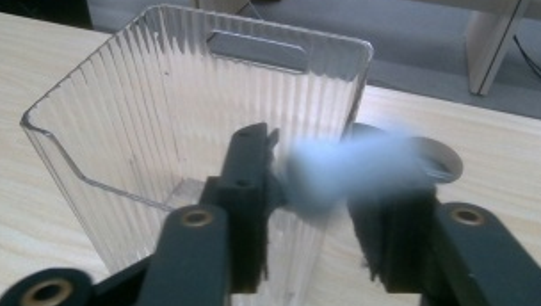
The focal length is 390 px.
The camera's distance to pixel 472,40 comes out to 69.3 inches.
Relative to the camera, pixel 25,193 sits at a depth of 9.9 inches.
Taking depth into account, pixel 212,137 and pixel 25,193 are 5.0 inches apart.
Straight-line distance, pixel 232,205 to pixel 125,91: 5.4 inches.
